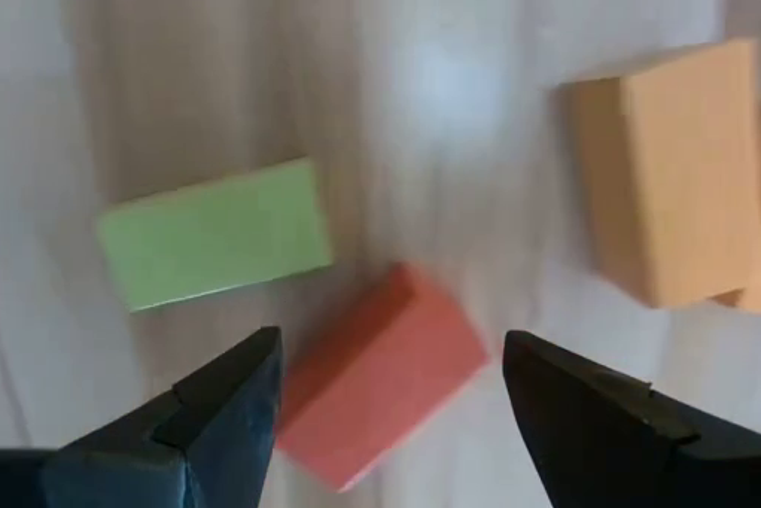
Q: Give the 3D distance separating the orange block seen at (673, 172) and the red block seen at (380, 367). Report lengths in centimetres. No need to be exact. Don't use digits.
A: nine centimetres
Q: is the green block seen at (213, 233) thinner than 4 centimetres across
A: yep
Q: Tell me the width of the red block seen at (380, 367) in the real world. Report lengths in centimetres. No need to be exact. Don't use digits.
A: four centimetres
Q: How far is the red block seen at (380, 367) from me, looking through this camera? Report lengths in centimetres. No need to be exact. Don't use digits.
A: thirteen centimetres
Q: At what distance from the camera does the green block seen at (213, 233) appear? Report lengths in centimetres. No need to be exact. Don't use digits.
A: thirteen centimetres
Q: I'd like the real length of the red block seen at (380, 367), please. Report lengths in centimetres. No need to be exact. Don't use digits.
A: six centimetres
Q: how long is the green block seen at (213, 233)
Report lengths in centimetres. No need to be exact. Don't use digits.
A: six centimetres
